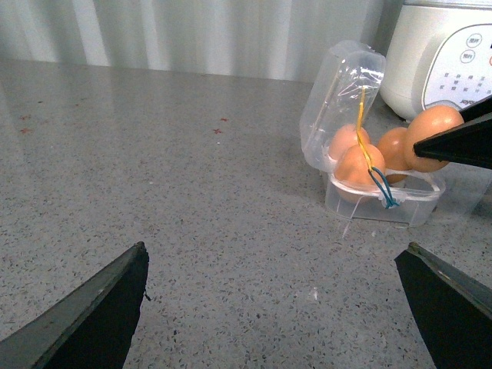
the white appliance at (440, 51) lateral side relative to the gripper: Right
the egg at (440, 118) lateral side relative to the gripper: Right
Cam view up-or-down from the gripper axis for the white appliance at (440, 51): Up
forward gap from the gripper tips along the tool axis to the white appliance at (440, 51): 37.0cm
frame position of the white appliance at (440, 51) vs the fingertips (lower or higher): Higher
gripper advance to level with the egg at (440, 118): 15.7cm
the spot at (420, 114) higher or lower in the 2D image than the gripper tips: Higher
